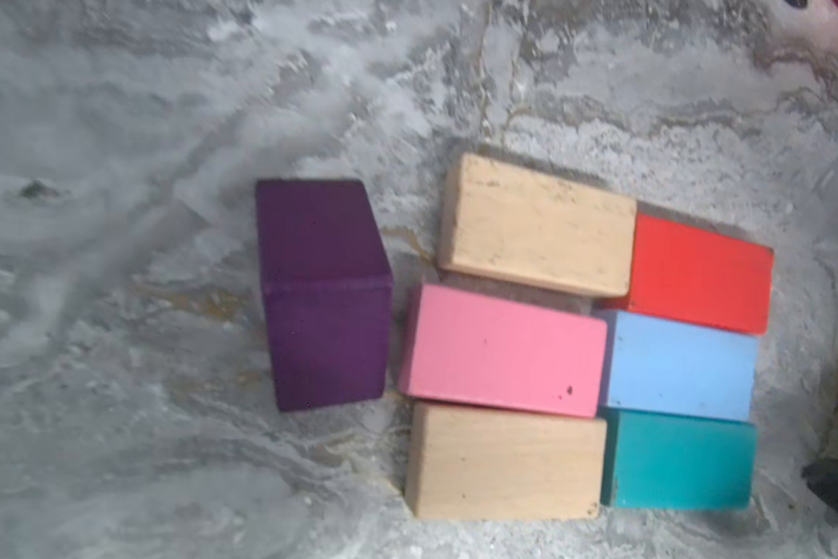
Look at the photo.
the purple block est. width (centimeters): 2.8
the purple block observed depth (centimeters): 11.2
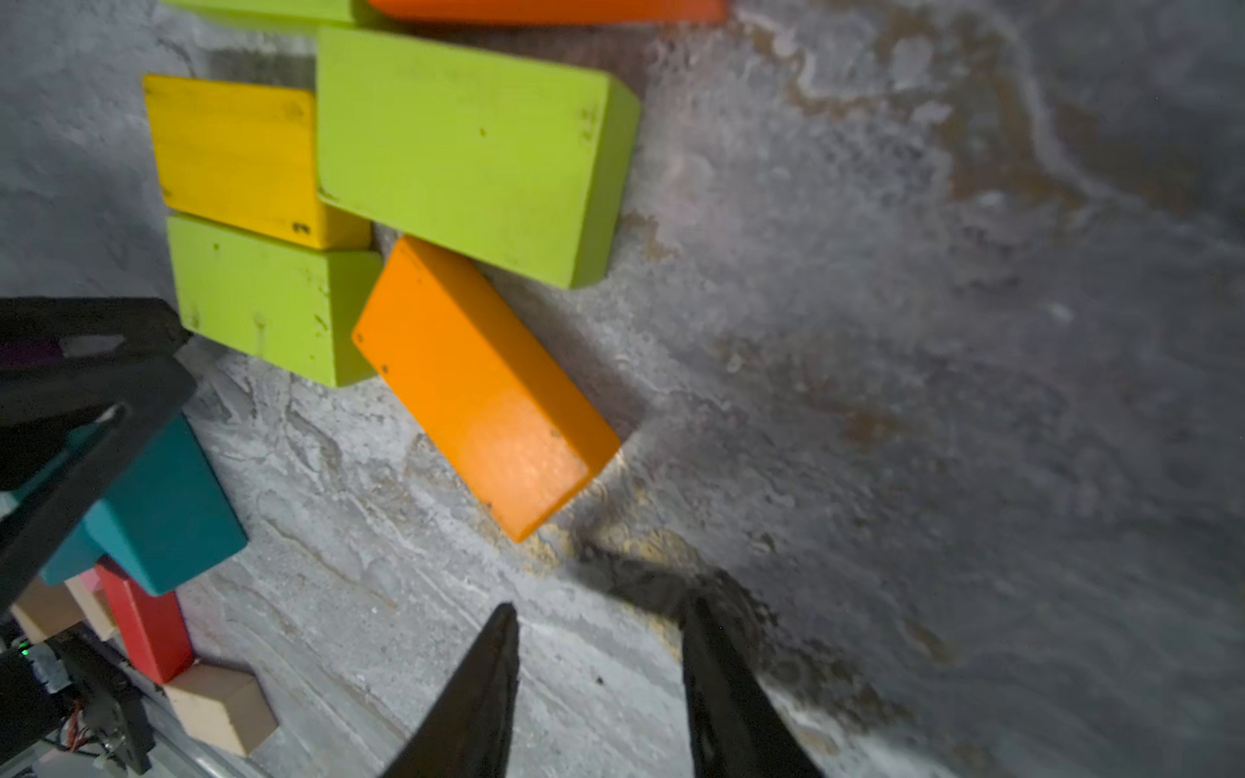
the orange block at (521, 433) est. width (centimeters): 2.9
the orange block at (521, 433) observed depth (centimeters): 8.3
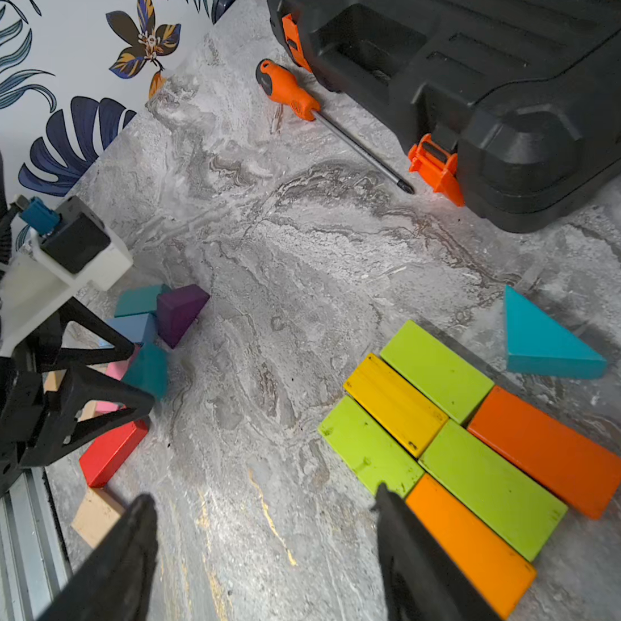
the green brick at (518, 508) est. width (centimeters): 3.0
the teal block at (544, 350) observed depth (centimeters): 19.6
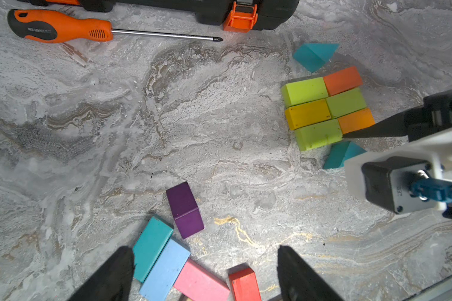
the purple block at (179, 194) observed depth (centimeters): 24.2
